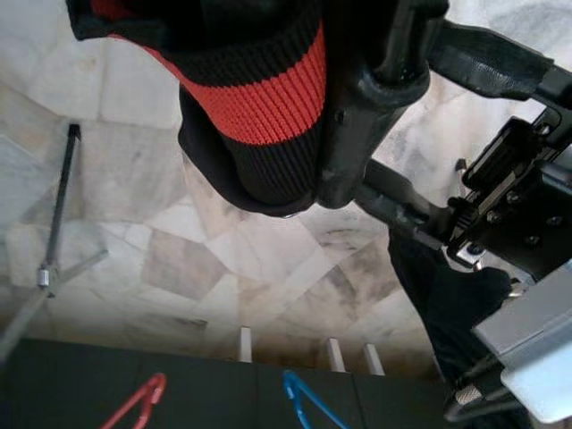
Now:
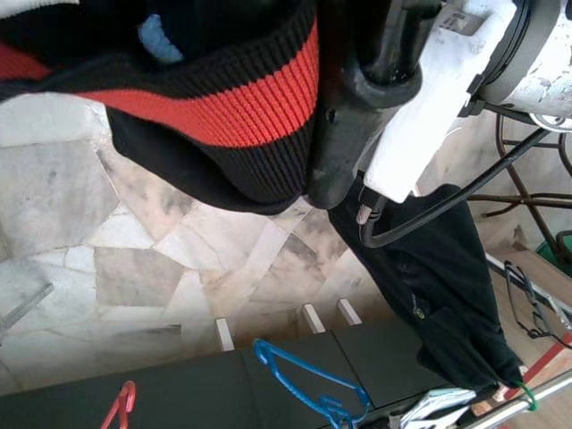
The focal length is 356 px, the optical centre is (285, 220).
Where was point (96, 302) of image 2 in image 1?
[140, 279]
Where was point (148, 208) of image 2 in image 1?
[210, 206]
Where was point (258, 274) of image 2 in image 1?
[293, 296]
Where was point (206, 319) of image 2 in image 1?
[232, 324]
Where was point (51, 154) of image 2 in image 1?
[142, 136]
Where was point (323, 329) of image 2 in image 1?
[343, 369]
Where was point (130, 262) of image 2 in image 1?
[179, 250]
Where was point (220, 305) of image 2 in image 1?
[249, 314]
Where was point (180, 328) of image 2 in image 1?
[206, 325]
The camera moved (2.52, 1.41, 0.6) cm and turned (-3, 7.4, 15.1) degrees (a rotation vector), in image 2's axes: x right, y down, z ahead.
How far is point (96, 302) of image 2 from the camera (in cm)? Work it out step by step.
Match in image 1: (140, 279)
Lens distortion: small
Corrected for the turn = (140, 279) rotated by (3, -7.4, -15.1) degrees = (105, 307)
Parallax in x = 105 − 96 = 9 px, too small to triangulate
Depth by eye ≈ 110.3 cm
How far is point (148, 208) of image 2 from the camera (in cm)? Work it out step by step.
Match in image 1: (210, 206)
Lens distortion: small
Corrected for the turn = (210, 206) rotated by (3, -7.4, -15.1) degrees = (157, 214)
Parallax in x = 157 − 148 = 9 px, too small to triangulate
Depth by eye ≈ 99.2 cm
